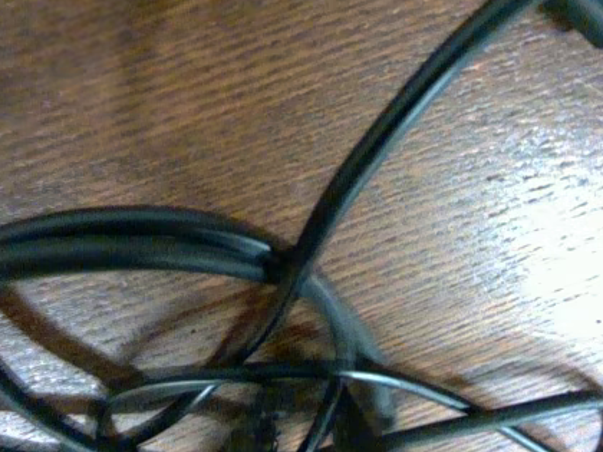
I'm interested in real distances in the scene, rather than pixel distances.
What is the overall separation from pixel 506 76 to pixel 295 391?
7.1 centimetres

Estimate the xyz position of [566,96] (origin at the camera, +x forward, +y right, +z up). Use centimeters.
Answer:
(8.2, 4.8, 2.3)

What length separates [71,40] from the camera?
0.069 m

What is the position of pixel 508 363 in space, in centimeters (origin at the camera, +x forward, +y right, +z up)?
(10.4, 4.7, -3.2)

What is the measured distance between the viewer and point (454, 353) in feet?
0.331

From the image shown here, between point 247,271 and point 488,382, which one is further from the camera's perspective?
point 488,382

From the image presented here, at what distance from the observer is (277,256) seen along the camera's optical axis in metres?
0.085

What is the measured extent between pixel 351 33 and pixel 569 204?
0.055 meters

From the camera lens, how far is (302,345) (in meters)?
0.093

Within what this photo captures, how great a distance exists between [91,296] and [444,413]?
3.17 inches

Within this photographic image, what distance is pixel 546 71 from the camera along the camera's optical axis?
8.0cm

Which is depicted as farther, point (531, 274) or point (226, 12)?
point (531, 274)

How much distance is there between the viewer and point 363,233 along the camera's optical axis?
8.7 cm

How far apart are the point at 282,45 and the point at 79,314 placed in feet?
0.195

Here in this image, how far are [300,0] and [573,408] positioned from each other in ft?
0.350

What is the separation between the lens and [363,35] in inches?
2.92

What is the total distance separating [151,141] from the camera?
0.076 meters

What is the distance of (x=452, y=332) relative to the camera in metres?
0.098

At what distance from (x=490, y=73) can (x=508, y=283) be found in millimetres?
43

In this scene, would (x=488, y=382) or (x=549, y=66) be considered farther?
(x=488, y=382)

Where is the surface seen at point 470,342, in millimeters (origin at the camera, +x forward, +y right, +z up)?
(100, 37, -25)
